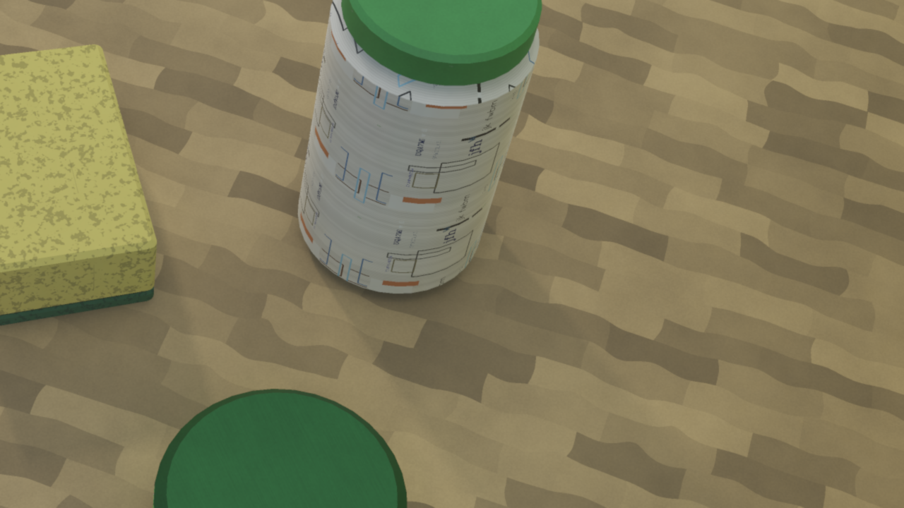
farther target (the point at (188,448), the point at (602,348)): The point at (602,348).
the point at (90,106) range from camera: 641 mm.
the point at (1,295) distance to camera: 604 mm.
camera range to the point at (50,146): 627 mm.
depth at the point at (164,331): 630 mm.
